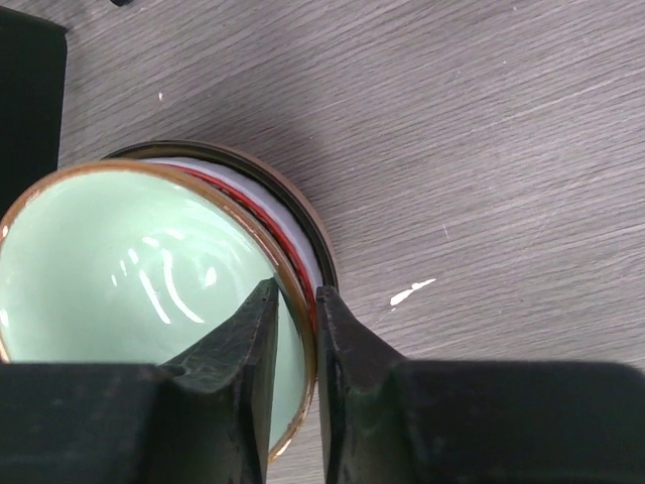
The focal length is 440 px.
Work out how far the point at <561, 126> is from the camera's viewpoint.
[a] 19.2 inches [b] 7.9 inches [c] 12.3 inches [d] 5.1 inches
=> b
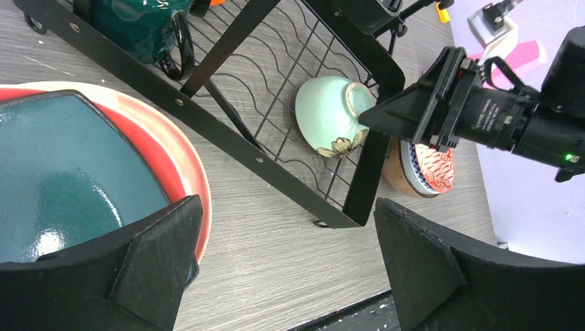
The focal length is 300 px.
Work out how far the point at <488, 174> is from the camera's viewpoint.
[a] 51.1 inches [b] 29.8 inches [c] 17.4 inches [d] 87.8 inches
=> b
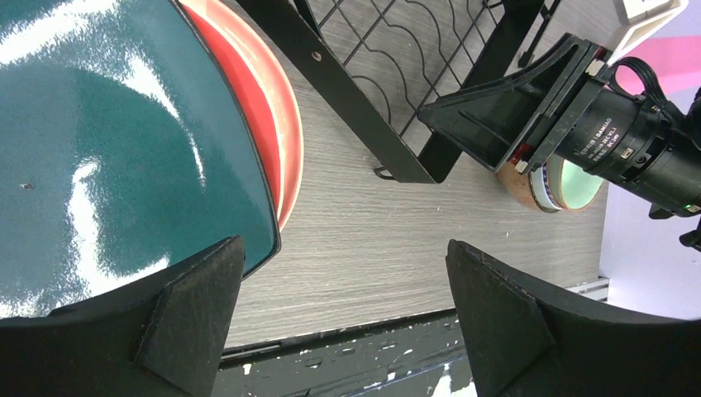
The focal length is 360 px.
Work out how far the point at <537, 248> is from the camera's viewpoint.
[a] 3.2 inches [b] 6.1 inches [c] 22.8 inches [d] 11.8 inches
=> c
